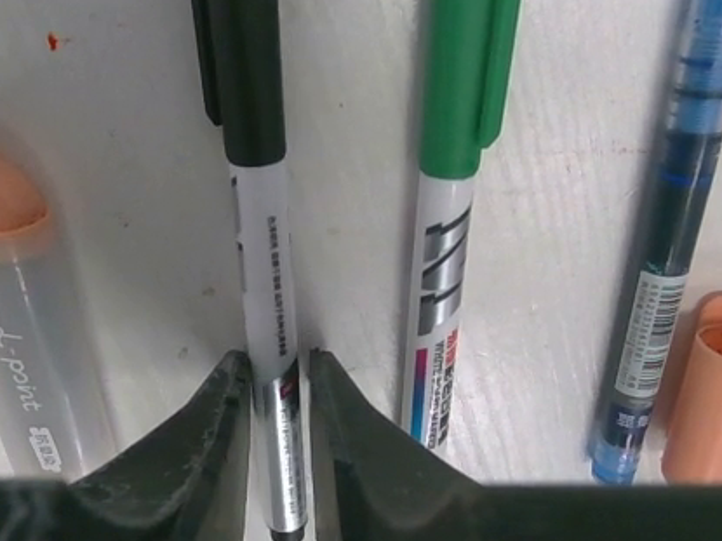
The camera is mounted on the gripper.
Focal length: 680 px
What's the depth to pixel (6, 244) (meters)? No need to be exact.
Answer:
Close to 0.12 meters.
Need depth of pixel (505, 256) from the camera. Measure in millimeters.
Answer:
141 millimeters.
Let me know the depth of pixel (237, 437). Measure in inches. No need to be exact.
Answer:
4 inches.
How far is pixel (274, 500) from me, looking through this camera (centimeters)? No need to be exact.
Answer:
About 16 centimeters.
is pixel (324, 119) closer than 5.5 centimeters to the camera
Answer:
No
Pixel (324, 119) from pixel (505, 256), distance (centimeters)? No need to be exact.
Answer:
That's roughly 5 centimeters.
